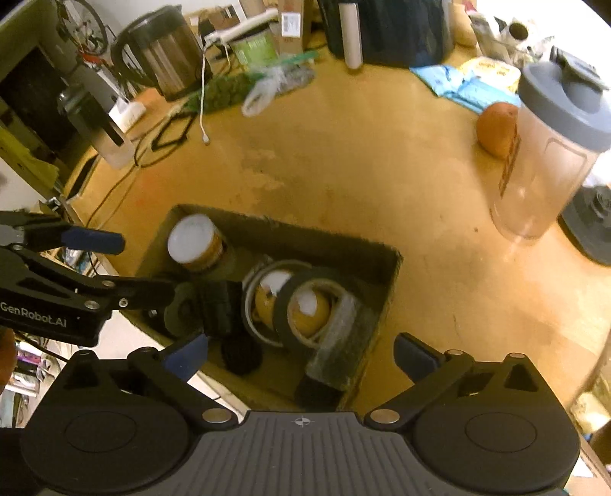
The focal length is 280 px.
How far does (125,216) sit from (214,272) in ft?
0.916

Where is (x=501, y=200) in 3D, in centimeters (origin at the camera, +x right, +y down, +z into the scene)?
(19.9, -6.5, 22.9)

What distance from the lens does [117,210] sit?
1.461 feet

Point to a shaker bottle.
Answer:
(550, 152)

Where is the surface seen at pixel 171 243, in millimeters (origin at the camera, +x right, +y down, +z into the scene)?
(-132, -23, 269)

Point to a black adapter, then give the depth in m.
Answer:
(217, 305), 0.244 m

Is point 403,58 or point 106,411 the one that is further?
point 403,58

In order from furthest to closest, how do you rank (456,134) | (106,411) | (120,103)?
(120,103), (456,134), (106,411)

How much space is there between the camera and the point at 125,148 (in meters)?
0.496

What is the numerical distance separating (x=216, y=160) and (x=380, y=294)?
1.080ft

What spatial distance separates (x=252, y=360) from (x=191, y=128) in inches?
18.47

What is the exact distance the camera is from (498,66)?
314mm

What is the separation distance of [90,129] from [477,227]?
0.673 meters

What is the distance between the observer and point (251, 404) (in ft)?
0.788

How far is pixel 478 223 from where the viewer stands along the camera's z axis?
0.868 feet

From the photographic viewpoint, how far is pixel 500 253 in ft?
0.799

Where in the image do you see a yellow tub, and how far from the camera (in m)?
(267, 301), 0.238 m

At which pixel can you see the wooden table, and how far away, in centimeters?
[343,160], 34.7 centimeters

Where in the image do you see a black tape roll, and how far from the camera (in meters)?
(305, 301), 0.227 meters

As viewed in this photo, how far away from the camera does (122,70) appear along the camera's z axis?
0.481 m

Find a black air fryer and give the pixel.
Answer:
(386, 30)

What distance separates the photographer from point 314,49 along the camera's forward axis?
54.9 cm

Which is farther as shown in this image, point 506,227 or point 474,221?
point 474,221
